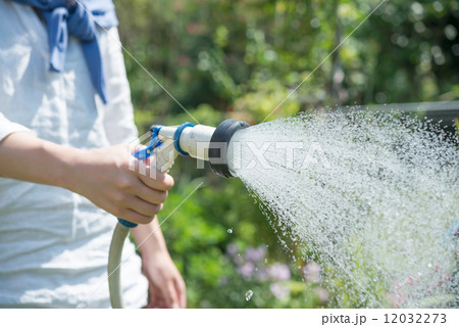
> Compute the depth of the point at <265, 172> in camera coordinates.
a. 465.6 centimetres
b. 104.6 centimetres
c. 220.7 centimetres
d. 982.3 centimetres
b
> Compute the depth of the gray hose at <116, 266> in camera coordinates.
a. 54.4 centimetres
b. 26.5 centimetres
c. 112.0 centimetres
c
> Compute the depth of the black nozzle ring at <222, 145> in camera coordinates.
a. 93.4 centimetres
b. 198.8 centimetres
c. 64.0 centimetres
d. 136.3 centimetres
a
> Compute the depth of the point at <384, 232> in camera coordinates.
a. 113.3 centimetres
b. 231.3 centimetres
a
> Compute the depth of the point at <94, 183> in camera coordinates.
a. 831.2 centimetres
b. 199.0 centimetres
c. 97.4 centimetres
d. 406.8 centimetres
c
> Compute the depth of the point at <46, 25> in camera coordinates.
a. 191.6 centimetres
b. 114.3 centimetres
b
